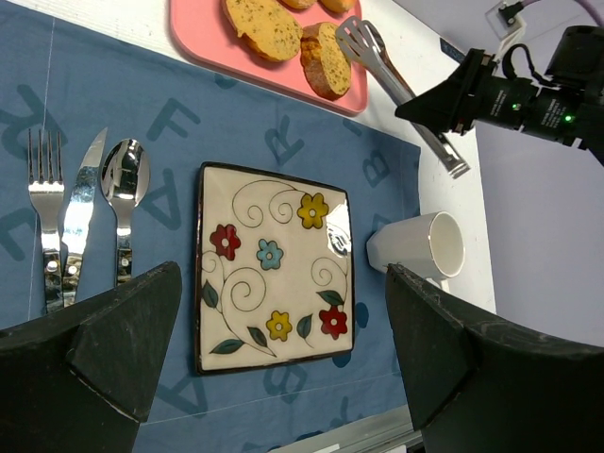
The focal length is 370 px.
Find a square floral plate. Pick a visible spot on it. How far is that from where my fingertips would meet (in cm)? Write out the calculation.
Where the fingertips would meet: at (281, 271), depth ≈ 14.9 cm
Square floral plate: at (276, 276), depth ≈ 42.2 cm
Ahead = object depth - fingertip depth = 42.2 - 14.9 = 27.3 cm
Right of the fingertips ≈ -1.6 cm
Down from the fingertips ≈ 3.5 cm
Distance = √(ahead² + right² + down²) = √(27.3² + (-1.6)² + 3.5²) = 27.6 cm
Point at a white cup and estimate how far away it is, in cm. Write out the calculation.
Location: (425, 243)
Edges: (370, 262), (463, 241)
Span in the image = √((463 - 370)² + (262 - 241)²) = 95 px
True span ≈ 12.5 cm
Depth = focal length · true span / span in the image = 370 · 12.5 / 95 = 48.7 cm
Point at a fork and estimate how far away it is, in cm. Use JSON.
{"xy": [47, 189], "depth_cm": 30.3}
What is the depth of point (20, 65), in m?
0.305
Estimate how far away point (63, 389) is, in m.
0.073
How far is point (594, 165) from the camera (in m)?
0.697
